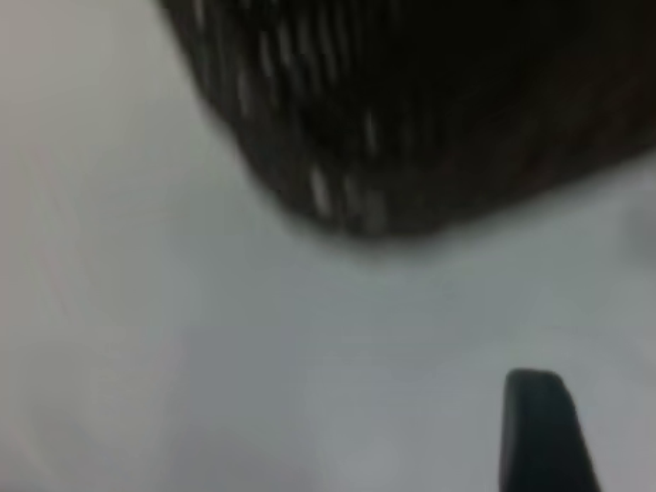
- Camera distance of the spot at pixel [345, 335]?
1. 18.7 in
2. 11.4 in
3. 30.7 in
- 2
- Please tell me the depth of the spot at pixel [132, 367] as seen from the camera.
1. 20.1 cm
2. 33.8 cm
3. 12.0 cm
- 2
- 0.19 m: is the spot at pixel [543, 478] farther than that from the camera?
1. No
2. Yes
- 1
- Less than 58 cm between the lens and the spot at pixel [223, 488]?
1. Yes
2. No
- 1
